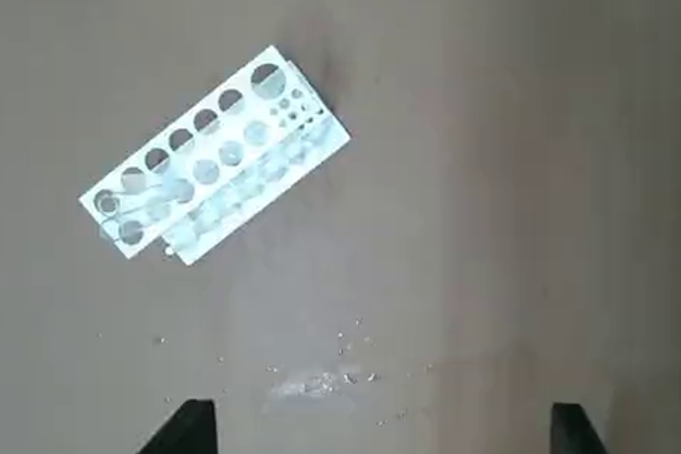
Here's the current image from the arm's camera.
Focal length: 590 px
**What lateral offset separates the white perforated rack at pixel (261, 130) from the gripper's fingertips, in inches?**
left by 5.3 in

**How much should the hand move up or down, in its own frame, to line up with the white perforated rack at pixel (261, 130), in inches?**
up by 3.3 in

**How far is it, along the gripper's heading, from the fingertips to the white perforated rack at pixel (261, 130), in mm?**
373 mm

